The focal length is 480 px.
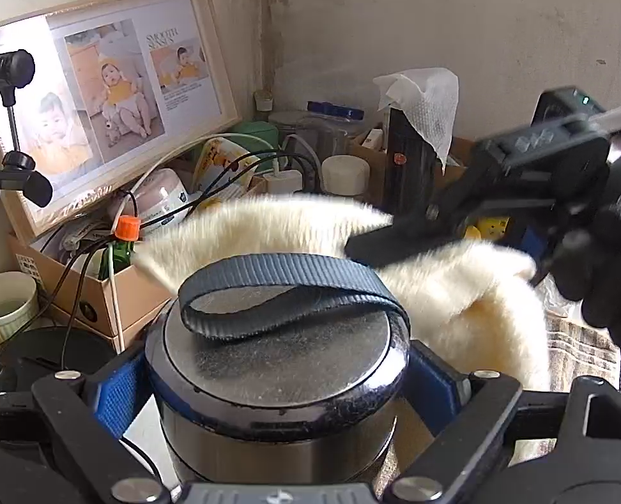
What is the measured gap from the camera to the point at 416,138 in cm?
54.3

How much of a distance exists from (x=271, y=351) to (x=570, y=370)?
17.64 inches

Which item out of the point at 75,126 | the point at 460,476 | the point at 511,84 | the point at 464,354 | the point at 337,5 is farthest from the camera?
the point at 337,5

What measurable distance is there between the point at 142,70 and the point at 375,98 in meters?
0.382

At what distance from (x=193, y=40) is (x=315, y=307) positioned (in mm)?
605

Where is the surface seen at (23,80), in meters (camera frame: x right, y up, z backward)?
(-0.216, 0.130, -0.299)

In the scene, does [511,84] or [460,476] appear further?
[511,84]

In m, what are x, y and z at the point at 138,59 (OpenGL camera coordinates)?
(-0.214, 0.242, -0.543)

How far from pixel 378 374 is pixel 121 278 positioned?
356mm

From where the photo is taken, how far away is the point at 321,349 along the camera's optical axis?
11.3 centimetres

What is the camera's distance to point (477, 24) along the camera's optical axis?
61.9 cm

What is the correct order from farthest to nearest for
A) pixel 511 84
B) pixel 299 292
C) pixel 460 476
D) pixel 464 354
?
1. pixel 511 84
2. pixel 464 354
3. pixel 299 292
4. pixel 460 476

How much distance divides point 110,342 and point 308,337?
0.375 meters

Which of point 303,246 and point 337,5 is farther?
point 337,5

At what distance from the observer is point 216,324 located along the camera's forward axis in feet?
0.385

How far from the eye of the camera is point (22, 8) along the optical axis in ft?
1.318

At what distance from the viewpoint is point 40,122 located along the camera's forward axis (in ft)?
1.449

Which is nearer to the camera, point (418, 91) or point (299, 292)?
point (299, 292)

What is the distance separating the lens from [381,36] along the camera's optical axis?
2.299ft

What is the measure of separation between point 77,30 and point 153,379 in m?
0.503

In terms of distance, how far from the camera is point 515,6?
0.580 metres

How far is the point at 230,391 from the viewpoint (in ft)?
0.335

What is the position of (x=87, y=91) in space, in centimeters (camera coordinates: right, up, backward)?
(-25.5, 18.4, -48.6)
